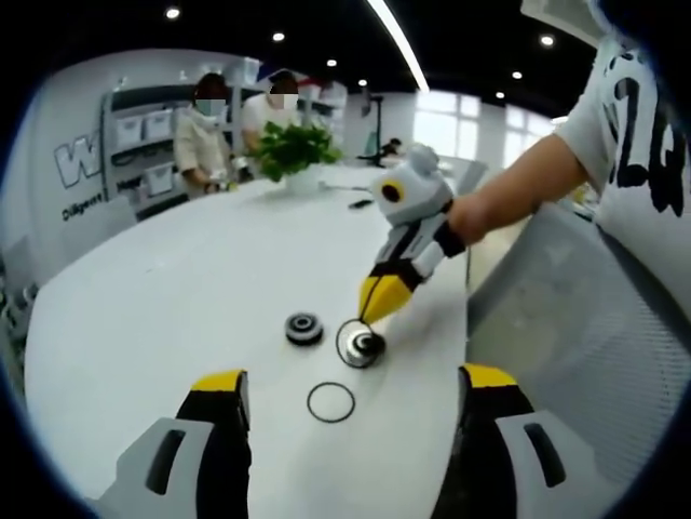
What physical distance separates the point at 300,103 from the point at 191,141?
277.0 centimetres

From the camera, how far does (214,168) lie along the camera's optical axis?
1091 mm

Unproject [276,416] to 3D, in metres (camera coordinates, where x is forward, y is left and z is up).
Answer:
(0.167, 0.067, -0.135)

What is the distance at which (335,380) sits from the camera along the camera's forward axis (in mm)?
208

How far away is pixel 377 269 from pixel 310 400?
0.489ft

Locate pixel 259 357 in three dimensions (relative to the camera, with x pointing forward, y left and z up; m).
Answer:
(0.225, 0.101, -0.100)

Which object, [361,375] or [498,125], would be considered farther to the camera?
[498,125]

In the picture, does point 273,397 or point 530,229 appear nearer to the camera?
point 273,397

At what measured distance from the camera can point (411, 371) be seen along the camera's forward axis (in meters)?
0.218

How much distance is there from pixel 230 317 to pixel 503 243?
287.4 cm

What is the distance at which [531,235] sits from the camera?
23.6 centimetres

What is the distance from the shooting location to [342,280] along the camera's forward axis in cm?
36.3

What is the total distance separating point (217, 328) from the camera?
0.256m

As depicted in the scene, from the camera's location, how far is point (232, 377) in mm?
87

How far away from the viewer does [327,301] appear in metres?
0.318

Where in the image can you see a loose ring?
(330,402)

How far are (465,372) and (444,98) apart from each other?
534.1 cm

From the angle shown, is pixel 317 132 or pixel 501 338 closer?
pixel 501 338
